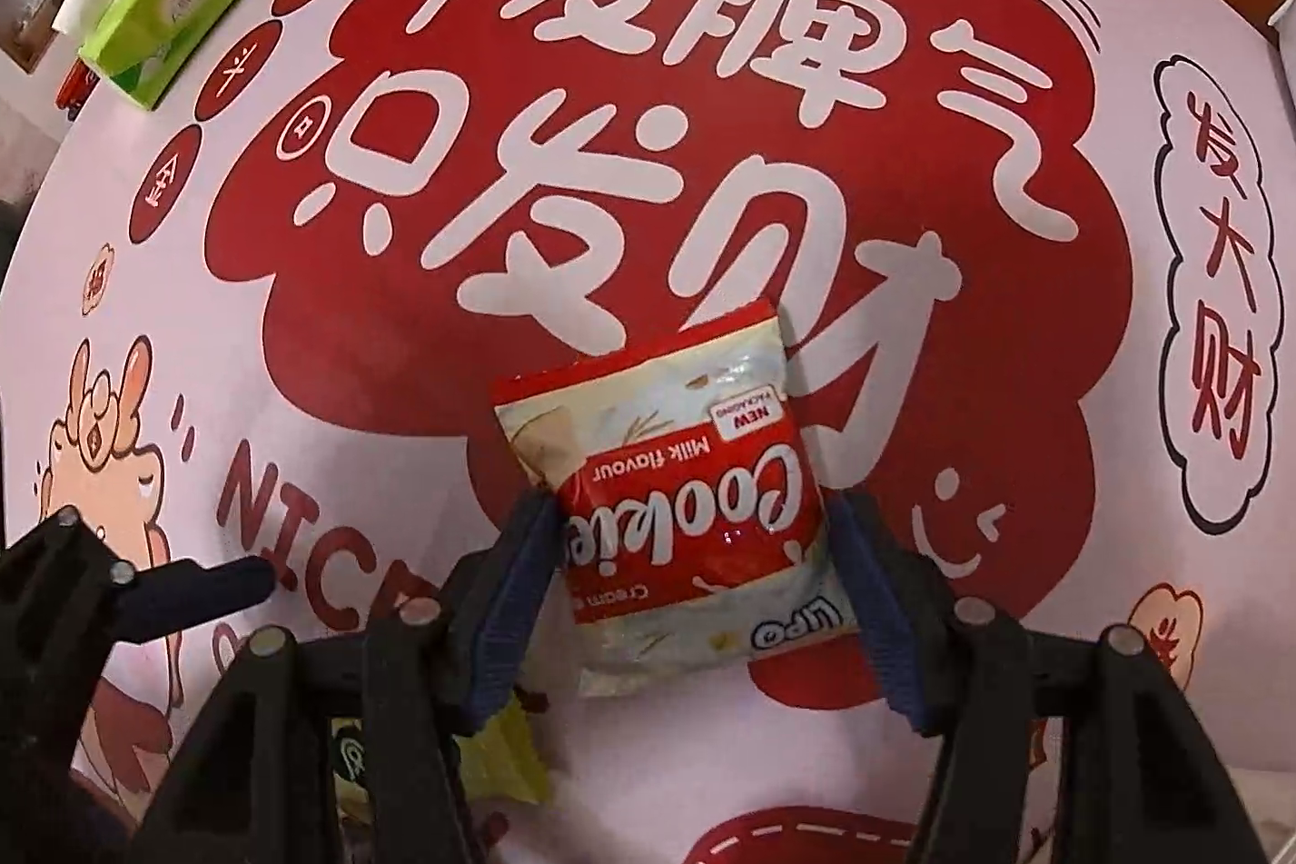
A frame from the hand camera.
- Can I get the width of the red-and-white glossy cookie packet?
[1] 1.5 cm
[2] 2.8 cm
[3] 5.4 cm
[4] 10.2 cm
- [3] 5.4 cm
